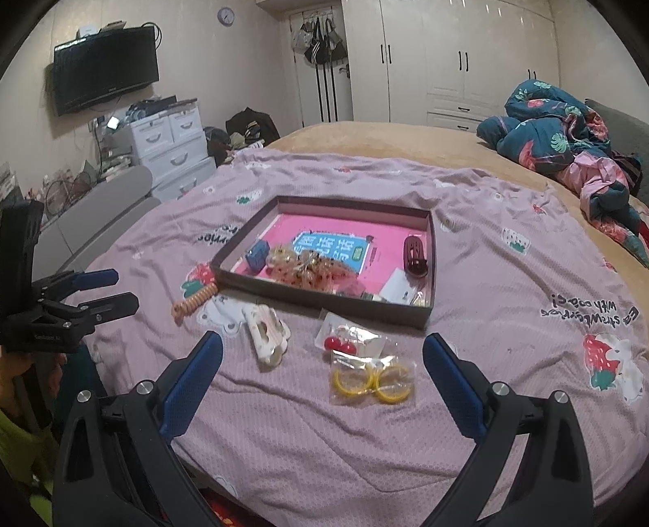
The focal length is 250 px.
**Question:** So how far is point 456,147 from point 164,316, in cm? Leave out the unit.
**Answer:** 125.2

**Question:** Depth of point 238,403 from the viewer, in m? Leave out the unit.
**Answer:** 0.210

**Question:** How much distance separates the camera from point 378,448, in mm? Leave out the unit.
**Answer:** 167

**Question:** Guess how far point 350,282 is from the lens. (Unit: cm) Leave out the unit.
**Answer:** 29.8

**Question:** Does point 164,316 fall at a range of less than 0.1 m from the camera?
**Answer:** Nope.

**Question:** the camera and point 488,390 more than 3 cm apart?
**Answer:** Yep.

